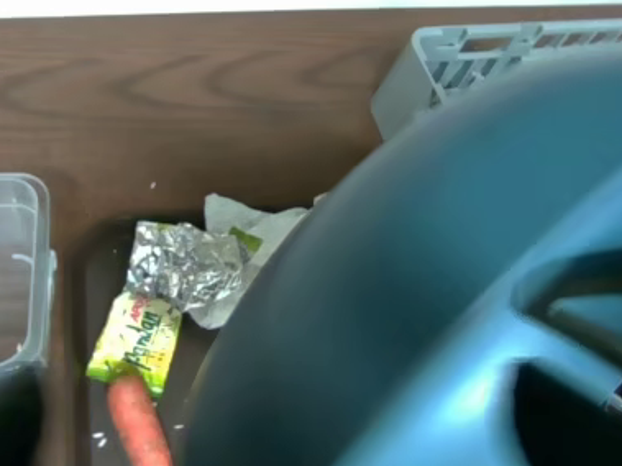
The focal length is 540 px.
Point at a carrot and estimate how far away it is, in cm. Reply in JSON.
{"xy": [133, 414], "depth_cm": 35.8}
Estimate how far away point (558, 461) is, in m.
0.082
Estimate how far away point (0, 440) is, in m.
0.082
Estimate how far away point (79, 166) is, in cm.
47.5
